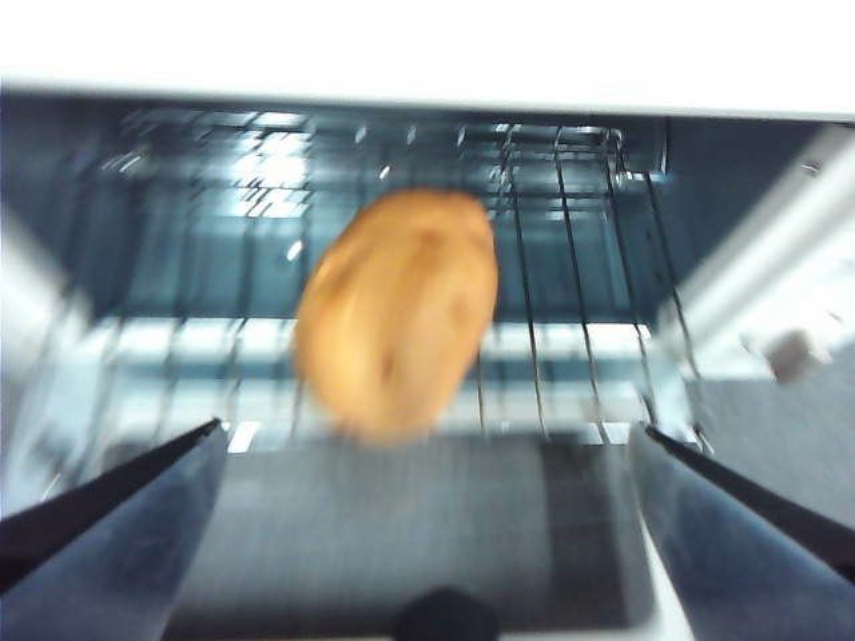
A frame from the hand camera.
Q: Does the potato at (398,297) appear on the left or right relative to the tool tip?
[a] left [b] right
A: a
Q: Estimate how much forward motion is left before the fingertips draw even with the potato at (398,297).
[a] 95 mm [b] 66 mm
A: b
